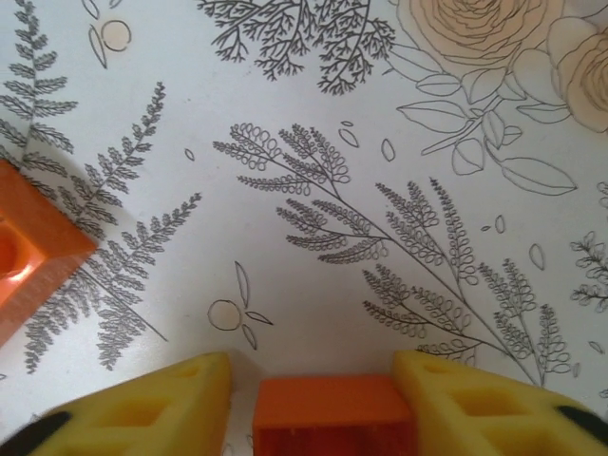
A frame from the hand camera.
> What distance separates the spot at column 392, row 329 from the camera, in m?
0.095 m
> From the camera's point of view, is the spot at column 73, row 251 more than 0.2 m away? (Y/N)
N
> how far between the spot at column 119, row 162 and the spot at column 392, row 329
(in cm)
8.0 cm
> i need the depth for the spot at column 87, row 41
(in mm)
89 mm
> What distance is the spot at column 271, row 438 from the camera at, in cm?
7.9 cm
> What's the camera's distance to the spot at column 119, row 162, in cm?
9.1 cm
